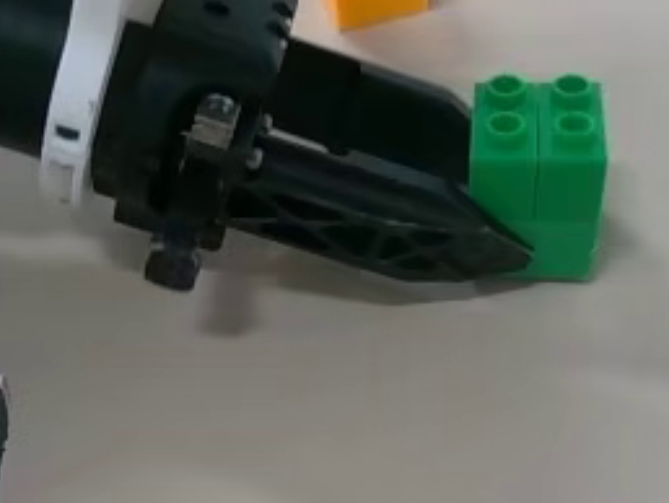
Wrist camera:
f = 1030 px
Input: length the green cube please
Use centimeters. No need to be exact. Number only.
Output: 5
Input: I need the width of the green cube. Use centimeters. No need to be exact. Number only.
Output: 3
Input: In this picture, how far from the camera is the green cube (centimeters)? No need to be exact. Number only.
Output: 22
